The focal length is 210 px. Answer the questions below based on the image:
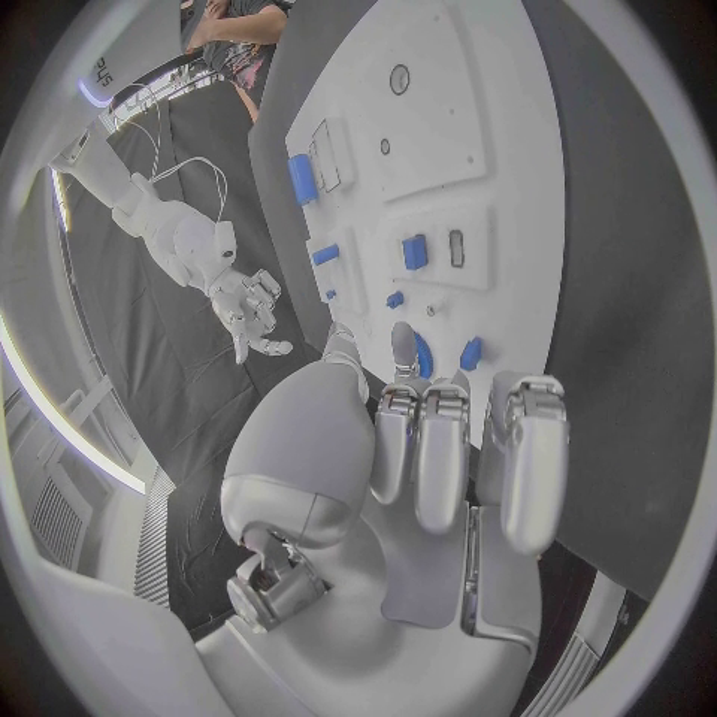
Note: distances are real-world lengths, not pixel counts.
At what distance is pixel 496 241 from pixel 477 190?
0.03 meters

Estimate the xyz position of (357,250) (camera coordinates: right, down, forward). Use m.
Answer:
(-0.007, -0.125, 0.266)

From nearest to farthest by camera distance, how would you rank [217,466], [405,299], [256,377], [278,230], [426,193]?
[426,193] → [405,299] → [278,230] → [217,466] → [256,377]

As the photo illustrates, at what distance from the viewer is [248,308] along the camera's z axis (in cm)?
28.4

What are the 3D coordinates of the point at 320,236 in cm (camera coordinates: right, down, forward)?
(-7.0, -16.6, 30.7)

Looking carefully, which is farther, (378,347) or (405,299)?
(378,347)

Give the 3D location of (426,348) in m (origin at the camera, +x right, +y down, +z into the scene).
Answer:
(0.075, -0.012, 0.230)

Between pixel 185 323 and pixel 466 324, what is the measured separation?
133.7 centimetres

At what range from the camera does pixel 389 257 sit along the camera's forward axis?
0.21 m

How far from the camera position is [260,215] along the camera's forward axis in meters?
1.01

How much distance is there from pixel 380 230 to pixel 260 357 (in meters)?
1.32

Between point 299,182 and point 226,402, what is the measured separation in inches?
51.72

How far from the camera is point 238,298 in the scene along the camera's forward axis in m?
0.27

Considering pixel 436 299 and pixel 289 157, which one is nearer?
pixel 436 299

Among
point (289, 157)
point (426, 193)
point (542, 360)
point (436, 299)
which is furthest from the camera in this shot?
point (289, 157)

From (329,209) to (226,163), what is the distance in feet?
3.69

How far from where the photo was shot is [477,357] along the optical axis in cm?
16.8

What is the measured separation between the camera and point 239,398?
3.991 feet

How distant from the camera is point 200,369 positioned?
3.331ft

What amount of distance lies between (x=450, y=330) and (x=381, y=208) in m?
0.13

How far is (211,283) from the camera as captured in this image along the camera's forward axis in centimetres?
25.7

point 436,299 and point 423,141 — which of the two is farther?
point 436,299

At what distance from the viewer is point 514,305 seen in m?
0.13
